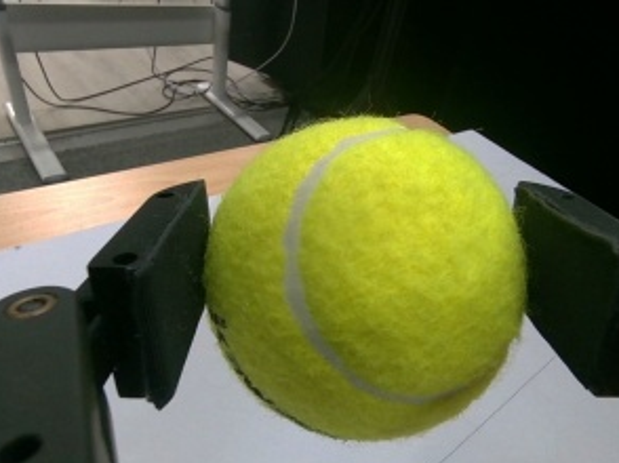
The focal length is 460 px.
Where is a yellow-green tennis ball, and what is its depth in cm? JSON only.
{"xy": [365, 274], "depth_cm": 7.9}
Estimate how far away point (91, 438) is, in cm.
5.1
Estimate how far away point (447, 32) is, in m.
1.488
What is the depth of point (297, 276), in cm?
8.2
